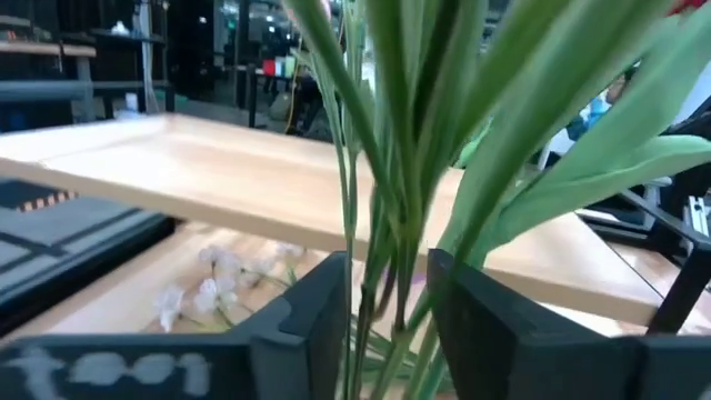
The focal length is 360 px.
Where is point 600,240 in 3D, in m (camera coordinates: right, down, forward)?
(0.151, 0.023, 0.222)

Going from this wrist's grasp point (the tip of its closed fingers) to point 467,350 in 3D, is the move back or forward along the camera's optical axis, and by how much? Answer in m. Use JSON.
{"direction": "back", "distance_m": 0.033}

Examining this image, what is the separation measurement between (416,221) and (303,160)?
0.21 meters

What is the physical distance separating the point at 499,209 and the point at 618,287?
10.4 centimetres

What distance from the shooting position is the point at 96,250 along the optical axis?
0.35 m

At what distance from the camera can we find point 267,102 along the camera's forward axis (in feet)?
15.39

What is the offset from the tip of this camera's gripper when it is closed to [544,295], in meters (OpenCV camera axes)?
(0.076, 0.023, 0.056)

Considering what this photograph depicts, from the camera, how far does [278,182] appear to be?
23.3 centimetres

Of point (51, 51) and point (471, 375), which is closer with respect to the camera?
point (471, 375)

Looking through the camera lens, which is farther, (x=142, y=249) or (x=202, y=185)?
(x=142, y=249)

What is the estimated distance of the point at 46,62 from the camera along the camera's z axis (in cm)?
282.7

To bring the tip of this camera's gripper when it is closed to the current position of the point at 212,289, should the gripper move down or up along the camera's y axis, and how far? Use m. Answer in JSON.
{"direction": "down", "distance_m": 0.065}

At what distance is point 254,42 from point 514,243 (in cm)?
502.9

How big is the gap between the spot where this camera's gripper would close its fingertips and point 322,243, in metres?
0.07

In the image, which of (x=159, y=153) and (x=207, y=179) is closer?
(x=207, y=179)

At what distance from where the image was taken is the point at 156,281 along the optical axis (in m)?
0.35

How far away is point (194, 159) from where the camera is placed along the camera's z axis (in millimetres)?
256

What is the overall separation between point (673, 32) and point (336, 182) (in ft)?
0.61

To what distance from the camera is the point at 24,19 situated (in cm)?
276.7

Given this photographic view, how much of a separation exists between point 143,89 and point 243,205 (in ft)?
15.19

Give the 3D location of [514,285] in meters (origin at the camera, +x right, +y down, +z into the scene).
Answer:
(0.073, 0.038, 0.166)

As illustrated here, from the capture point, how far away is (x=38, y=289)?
294mm

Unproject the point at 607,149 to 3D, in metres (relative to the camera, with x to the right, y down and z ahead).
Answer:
(0.073, -0.016, 0.104)

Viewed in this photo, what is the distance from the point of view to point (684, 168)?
4.33 inches

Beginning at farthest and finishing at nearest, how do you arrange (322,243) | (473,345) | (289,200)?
(289,200)
(322,243)
(473,345)

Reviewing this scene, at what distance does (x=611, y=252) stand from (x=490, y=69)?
0.18 m

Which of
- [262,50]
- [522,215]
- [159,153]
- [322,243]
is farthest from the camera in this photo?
[262,50]
